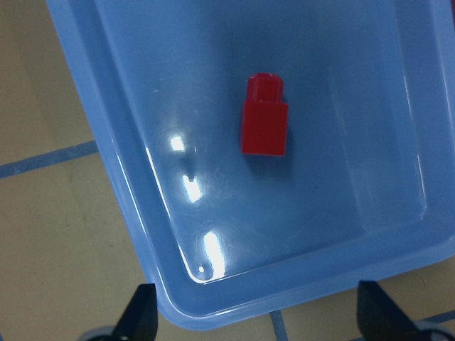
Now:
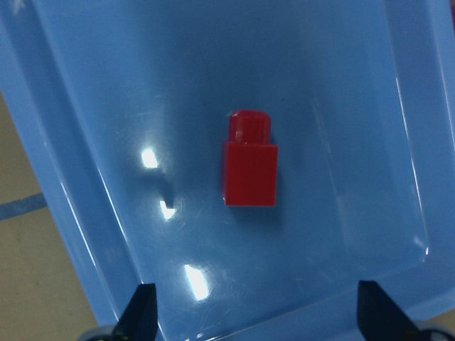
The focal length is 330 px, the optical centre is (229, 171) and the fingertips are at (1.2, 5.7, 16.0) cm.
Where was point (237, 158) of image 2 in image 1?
[253, 113]
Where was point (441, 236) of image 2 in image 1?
[437, 196]
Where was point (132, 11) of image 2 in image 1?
out of view
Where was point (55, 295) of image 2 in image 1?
[99, 229]
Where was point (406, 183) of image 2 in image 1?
[408, 147]
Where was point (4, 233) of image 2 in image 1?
[59, 173]
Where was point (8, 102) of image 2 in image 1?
[70, 63]
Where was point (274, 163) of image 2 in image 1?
[285, 118]
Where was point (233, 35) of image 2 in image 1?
[254, 9]
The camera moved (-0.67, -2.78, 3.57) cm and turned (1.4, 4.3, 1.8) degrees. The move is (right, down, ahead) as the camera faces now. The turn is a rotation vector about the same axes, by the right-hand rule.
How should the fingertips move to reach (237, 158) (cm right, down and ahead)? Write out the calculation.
Same point in image 1: (253, 113)
Lens distortion: small
Corrected for the turn = (253, 113) rotated by (-1.4, -4.3, -1.8) degrees = (226, 121)
Disparity in y = 121 - 158 = -37 px
Pixels from centre = 121 - 171 = -50 px
Depth = (focal length * move down - pixels from centre * move ahead) / disparity = (330 * (-2.78) - (-50) * 3.57) / (-37) = (-917.4 - (-178.5)) / (-37) = -738.9 / (-37) = 20.0 cm
Right of the camera = (x - centre x) * depth / focal length = (237 - 229) * 20.0 / 330 = 0.5 cm
Down from the camera = (y - centre y) * depth / focal length = (158 - 171) * 20.0 / 330 = -0.8 cm
Offset = (right, down, depth) - fingertips = (0.5, -0.8, 20.0) - (1.2, 5.7, 16.0) = (-0.7, -6.5, 4.0) cm
Between the fingers? no
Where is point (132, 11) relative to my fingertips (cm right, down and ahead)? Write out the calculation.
Same point in image 1: out of view, so can't triangulate
Estimated depth ≈ 20.3 cm
Right of the camera = (x - centre x) * depth / focal length = (132 - 229) * 20.3 / 330 = -6.0 cm
Down from the camera = (y - centre y) * depth / focal length = (11 - 171) * 20.3 / 330 = -9.8 cm
Offset = (right, down, depth) - fingertips = (-6.0, -9.8, 20.3) - (1.2, 5.7, 16.0) = (-7.2, -15.5, 4.3) cm
Between the fingers? no
